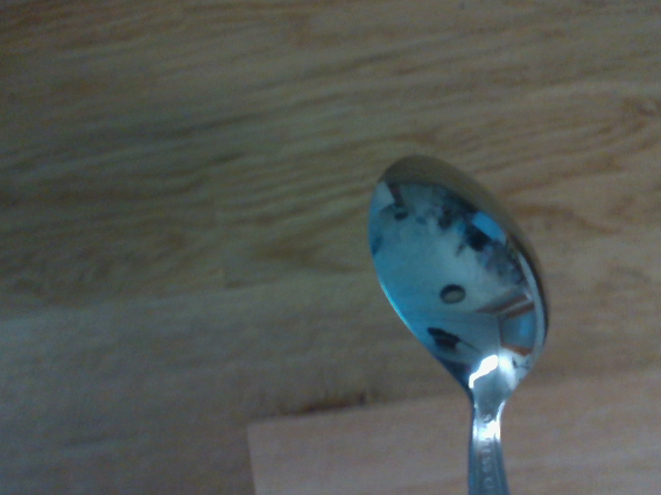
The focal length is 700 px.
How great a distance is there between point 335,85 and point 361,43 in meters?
0.02

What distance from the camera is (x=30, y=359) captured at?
23.1cm

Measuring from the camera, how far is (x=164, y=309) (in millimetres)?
232

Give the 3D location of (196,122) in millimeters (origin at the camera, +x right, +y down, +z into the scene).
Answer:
(-45, -42, 236)

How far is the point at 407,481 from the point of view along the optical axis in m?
0.23

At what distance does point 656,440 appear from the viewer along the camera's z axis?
22.7 cm

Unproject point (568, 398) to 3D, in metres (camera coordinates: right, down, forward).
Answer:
(0.076, 0.048, 0.229)

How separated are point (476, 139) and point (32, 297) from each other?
0.509ft

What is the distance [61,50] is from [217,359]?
0.383 ft

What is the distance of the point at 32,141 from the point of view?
9.32 inches

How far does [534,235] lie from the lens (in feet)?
0.76

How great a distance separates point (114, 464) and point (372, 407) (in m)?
0.08

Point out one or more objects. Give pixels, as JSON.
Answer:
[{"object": "shiny bowl", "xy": [457, 271]}]

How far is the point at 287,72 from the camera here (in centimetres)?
23.7

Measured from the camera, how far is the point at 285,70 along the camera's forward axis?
0.778 ft
